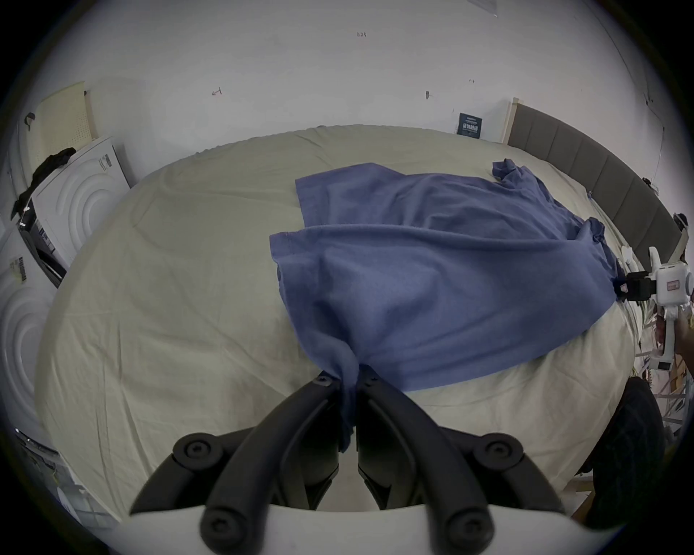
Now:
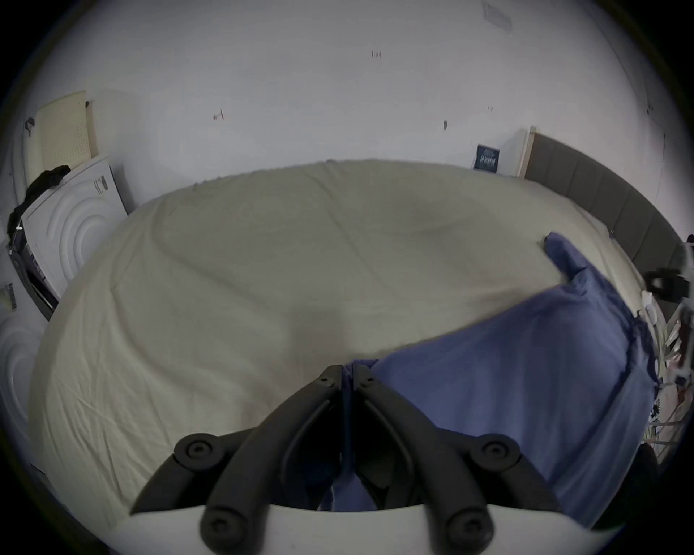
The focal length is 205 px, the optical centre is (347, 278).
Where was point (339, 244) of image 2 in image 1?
[325, 172]
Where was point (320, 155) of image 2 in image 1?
[311, 122]
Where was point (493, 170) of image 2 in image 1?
[476, 136]
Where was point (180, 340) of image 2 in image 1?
[203, 234]
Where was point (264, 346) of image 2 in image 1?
[269, 223]
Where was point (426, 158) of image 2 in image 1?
[410, 124]
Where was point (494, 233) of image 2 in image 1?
[456, 171]
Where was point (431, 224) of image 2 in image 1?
[399, 162]
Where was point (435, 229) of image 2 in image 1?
[403, 165]
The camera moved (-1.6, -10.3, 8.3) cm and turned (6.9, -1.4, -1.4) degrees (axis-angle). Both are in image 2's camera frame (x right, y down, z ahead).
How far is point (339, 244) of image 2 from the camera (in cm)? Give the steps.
Same point in image 1: (325, 172)
Lens distortion: too large to triangulate
Depth ≈ 27.7 cm
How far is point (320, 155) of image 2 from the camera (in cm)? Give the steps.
Same point in image 1: (311, 122)
Lens distortion: too large to triangulate
Depth ≈ 75.3 cm
